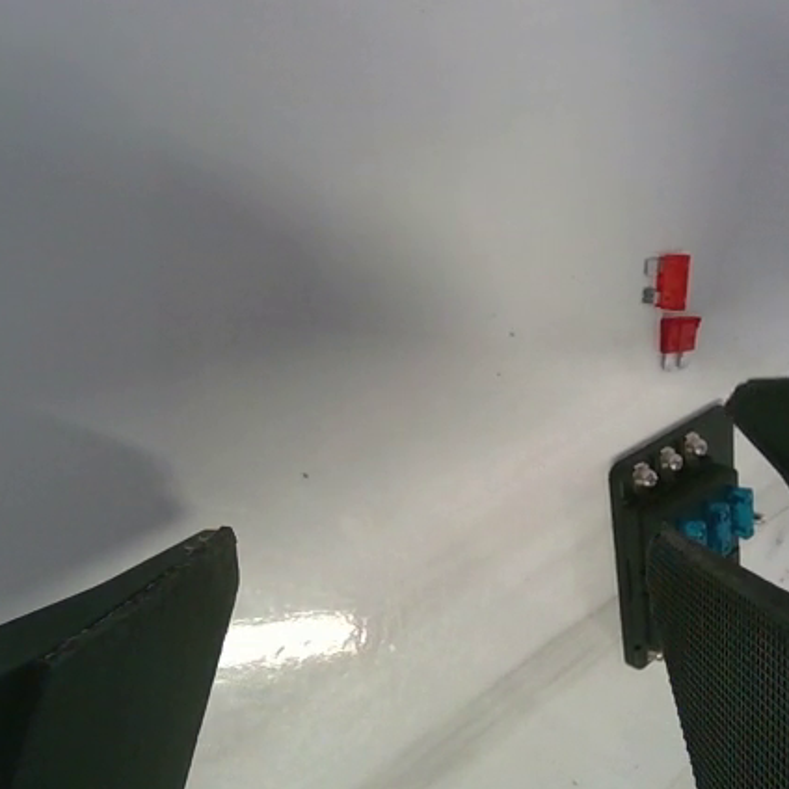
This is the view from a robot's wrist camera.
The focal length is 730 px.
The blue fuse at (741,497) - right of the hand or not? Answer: yes
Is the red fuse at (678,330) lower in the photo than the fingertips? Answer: No.
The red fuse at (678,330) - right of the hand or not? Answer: yes
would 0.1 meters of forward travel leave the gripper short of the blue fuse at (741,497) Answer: no
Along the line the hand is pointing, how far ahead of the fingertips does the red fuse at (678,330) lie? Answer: 110 millimeters in the pointing direction.
